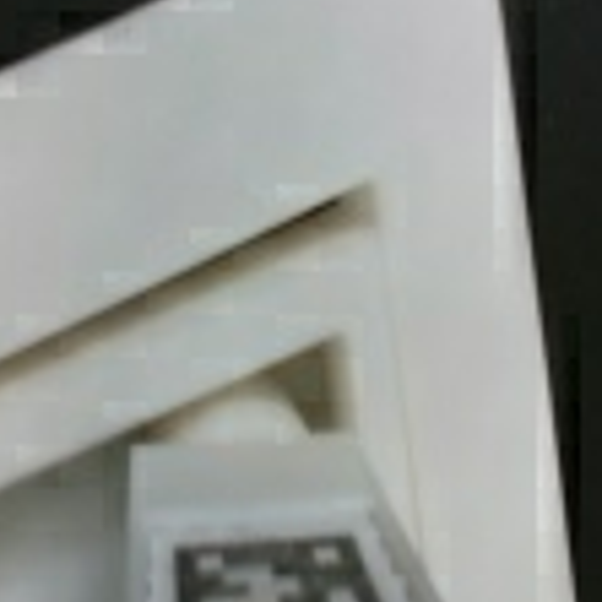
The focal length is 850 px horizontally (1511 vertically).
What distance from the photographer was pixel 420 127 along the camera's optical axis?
0.117m

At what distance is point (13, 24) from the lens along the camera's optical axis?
0.438ft

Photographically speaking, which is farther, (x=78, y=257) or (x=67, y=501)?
(x=67, y=501)

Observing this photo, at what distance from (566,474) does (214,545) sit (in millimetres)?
86

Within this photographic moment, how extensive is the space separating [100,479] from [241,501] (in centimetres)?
4.7

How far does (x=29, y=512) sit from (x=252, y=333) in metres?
0.046

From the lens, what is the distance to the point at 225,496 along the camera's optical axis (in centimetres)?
9.9

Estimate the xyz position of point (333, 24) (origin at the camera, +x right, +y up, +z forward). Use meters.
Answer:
(0.004, 0.021, 0.115)

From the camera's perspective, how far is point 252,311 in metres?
0.115

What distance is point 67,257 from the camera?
0.364 ft

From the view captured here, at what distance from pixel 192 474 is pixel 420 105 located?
0.042 meters

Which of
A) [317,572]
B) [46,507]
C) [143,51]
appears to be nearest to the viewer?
[317,572]

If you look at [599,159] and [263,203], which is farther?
[599,159]

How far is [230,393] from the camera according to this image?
0.396 feet

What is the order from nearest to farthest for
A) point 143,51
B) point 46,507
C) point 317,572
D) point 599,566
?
point 317,572 → point 143,51 → point 46,507 → point 599,566

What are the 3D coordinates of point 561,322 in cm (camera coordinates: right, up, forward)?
(4.5, -0.2, 15.4)

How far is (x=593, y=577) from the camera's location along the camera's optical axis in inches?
6.25

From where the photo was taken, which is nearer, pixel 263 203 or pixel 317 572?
pixel 317 572

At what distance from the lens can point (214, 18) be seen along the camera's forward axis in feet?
0.367

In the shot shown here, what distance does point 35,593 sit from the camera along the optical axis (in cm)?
13.7

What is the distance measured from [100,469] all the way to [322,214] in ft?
0.151

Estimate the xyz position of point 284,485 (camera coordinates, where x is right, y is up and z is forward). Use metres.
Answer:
(-0.002, -0.012, 0.102)
